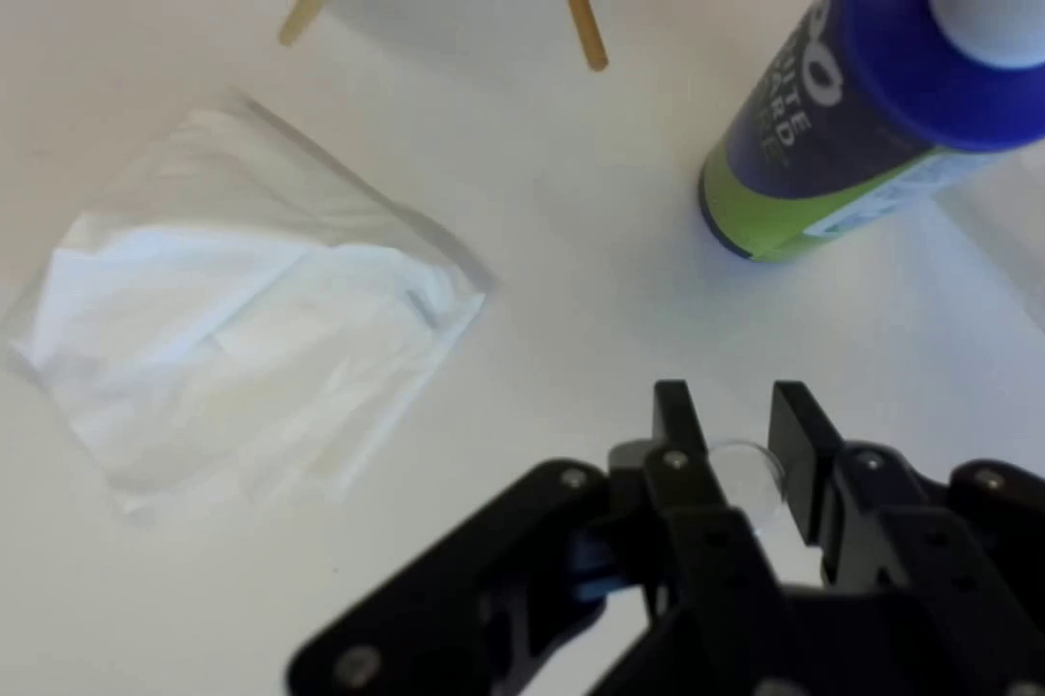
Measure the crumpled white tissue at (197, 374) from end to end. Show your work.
Real size ≈ 13.5 cm
Edge pixels: (112, 492), (347, 168)
Apparent size = √((347 - 112)² + (492 - 168)²) = 400 px
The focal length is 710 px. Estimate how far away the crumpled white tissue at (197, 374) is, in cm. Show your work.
Depth = focal length × real size / apparent size = 710 × 13.5 / 400 = 24.0 cm
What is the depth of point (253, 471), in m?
0.25
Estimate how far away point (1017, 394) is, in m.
0.27
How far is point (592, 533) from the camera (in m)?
0.12
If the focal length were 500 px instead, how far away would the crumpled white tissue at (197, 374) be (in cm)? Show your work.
Depth = focal length × real size / apparent size = 500 × 13.5 / 400 = 16.9 cm
